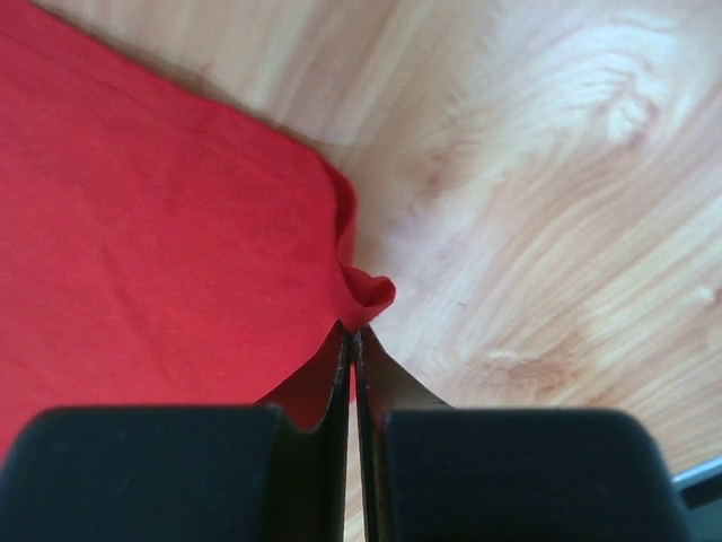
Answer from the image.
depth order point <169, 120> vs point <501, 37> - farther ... Point <169, 120>.
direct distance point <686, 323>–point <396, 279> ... 118 millimetres.
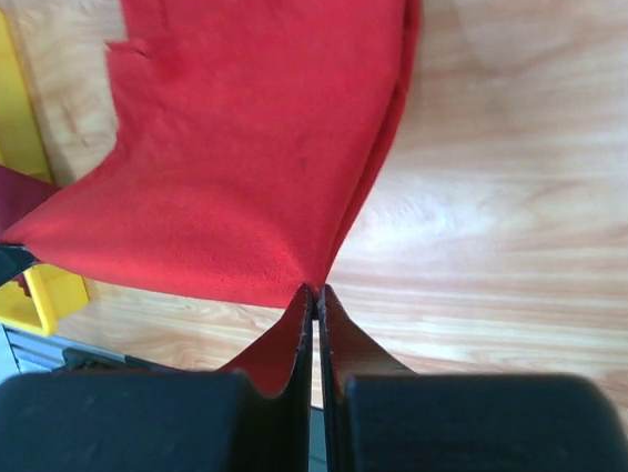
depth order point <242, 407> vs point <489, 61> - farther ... Point <489, 61>.
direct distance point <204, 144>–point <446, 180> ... 164 millimetres.
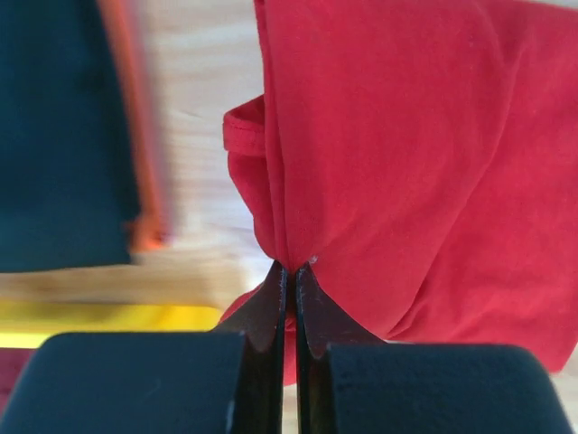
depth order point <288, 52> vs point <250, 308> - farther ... Point <288, 52>.
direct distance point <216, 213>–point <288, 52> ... 146 millimetres.
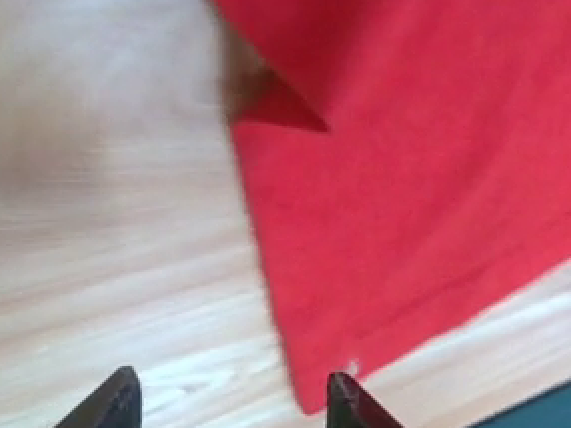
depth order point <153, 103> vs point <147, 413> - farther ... Point <147, 413>.
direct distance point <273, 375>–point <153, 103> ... 102 millimetres.
